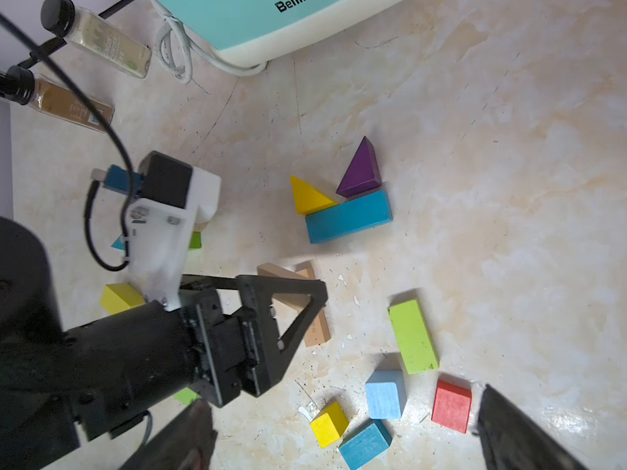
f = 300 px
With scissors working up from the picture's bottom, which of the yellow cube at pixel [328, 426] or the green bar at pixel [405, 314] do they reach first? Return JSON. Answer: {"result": "the yellow cube"}
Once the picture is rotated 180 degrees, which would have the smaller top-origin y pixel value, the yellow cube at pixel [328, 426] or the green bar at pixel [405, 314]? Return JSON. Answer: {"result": "the yellow cube"}
